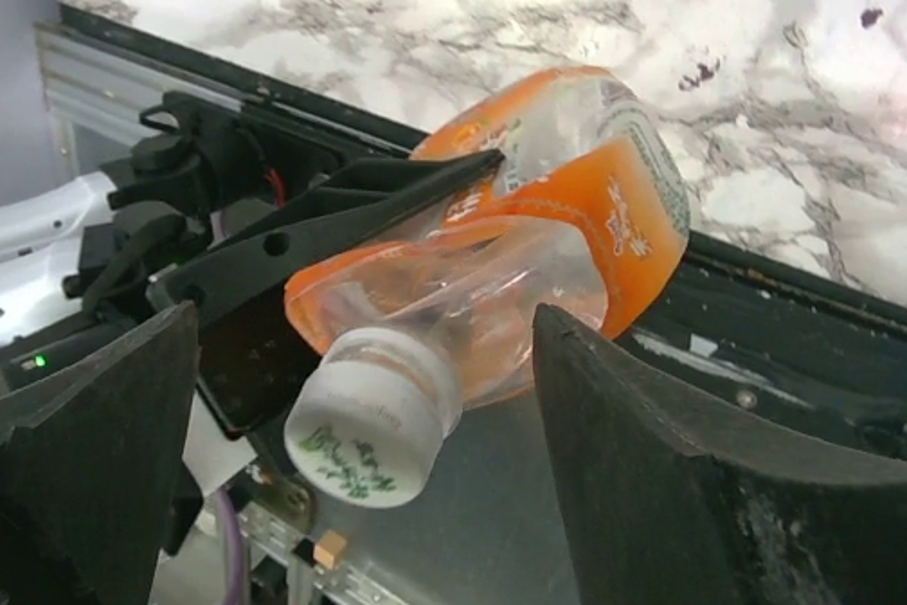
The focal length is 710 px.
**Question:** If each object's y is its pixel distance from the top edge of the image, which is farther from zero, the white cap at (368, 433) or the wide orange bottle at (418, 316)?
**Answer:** The white cap

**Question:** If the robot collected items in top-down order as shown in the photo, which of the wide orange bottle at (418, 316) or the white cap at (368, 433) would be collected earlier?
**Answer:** The wide orange bottle

